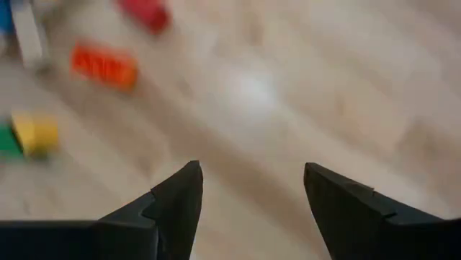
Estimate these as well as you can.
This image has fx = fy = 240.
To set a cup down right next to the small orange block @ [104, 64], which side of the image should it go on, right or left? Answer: Left
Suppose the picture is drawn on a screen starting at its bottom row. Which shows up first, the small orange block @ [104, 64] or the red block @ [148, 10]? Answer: The small orange block
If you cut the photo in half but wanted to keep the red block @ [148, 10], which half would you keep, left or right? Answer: Left
